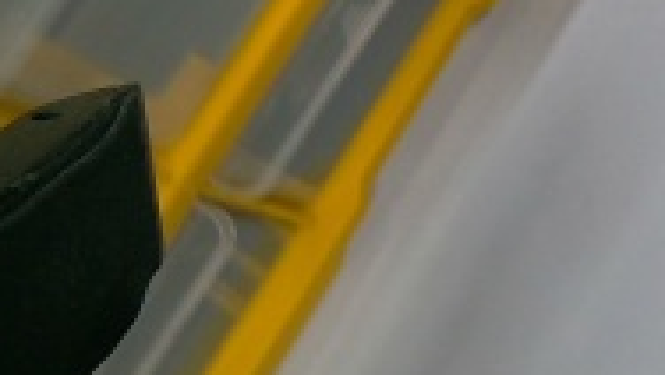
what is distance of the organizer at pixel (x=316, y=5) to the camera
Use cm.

20 centimeters.

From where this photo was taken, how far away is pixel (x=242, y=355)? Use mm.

287 millimeters.

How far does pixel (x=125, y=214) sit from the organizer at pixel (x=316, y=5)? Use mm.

125 millimeters.

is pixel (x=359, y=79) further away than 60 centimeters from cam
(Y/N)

N.

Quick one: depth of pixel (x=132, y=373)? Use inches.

10 inches.

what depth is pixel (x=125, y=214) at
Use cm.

9 centimeters.

